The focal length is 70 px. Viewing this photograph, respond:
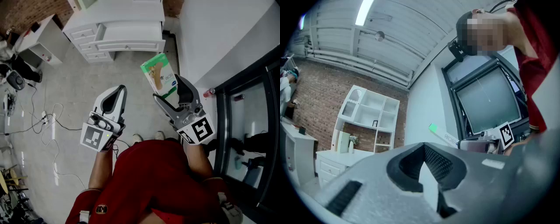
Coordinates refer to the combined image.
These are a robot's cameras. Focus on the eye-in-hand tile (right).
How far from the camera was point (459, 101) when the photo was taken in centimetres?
92.6

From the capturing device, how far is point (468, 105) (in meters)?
0.888

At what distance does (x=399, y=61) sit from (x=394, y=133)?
1739 millimetres

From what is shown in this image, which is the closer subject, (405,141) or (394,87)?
(405,141)

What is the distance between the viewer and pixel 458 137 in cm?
70.5

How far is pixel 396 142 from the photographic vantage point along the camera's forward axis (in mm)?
1307

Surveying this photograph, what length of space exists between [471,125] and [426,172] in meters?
0.890

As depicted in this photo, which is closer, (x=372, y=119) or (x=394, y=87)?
(x=372, y=119)

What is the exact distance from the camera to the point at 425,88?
49.01 inches

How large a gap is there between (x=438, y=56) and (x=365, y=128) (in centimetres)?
214.5

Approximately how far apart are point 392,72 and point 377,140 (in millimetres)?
1517

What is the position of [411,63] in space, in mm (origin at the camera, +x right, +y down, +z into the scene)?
(-253, -1275, 1511)

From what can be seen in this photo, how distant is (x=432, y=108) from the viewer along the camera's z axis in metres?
0.930

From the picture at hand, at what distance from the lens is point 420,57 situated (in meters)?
1.387

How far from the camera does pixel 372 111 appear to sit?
1131mm

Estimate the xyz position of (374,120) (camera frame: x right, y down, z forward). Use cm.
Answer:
(-92.0, 18.8, 113.8)

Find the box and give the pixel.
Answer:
(442, 133)
